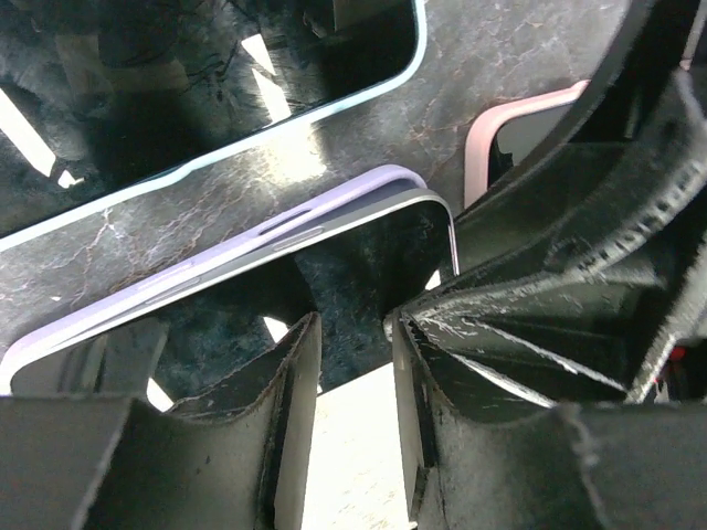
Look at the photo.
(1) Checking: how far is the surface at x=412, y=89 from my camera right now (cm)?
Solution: 15.3 centimetres.
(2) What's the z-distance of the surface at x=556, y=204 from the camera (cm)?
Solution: 14.0 centimetres.
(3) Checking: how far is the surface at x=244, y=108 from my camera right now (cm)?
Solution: 12.1 centimetres.
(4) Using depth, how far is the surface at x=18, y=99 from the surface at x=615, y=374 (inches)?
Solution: 6.3 inches.
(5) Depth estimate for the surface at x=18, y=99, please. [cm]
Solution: 9.9 centimetres.
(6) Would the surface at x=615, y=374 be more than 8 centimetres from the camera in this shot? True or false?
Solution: True.
